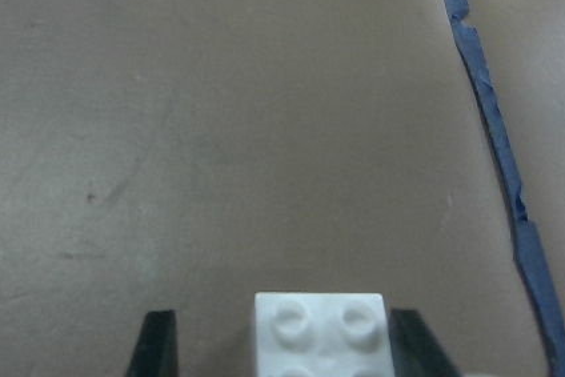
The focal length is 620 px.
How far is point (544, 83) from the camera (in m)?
0.23
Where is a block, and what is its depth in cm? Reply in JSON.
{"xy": [323, 373], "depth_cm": 13.8}
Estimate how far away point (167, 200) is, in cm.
19.1
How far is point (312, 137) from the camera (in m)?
0.21
